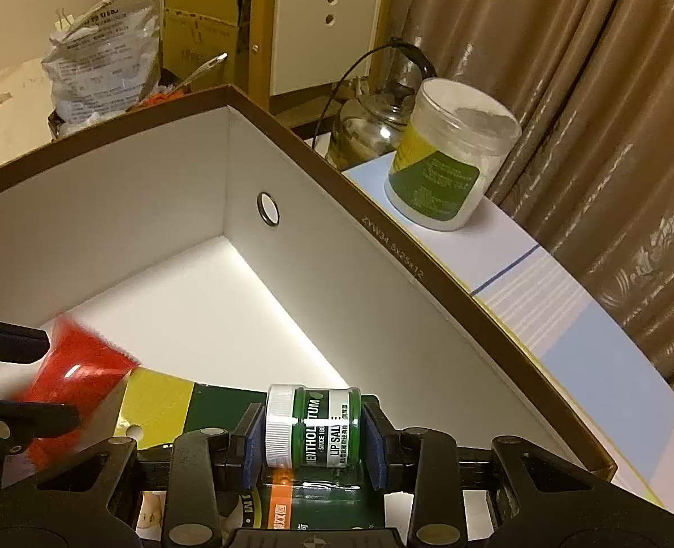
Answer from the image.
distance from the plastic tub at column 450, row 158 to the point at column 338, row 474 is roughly 23.8 centimeters
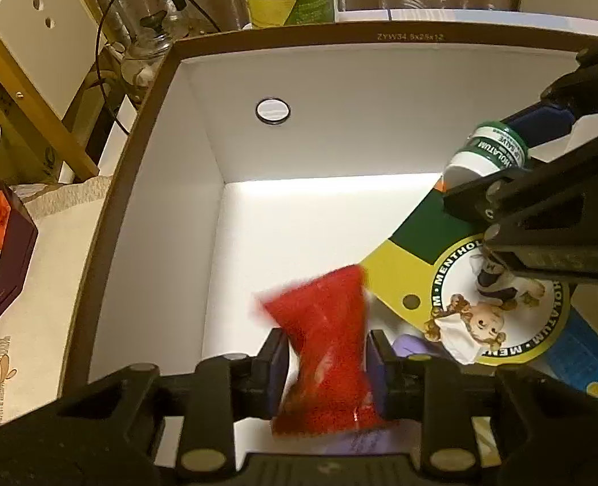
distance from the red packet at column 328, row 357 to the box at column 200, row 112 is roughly 16.3 centimeters
